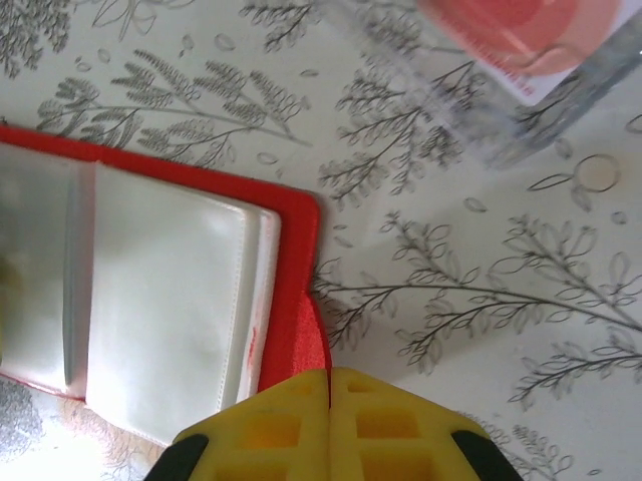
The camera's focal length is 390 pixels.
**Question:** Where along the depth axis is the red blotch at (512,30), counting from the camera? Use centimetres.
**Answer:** roughly 9.2 cm

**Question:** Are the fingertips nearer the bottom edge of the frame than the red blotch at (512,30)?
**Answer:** yes

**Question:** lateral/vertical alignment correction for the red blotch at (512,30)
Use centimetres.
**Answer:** 4.4 cm to the right, 7.8 cm up

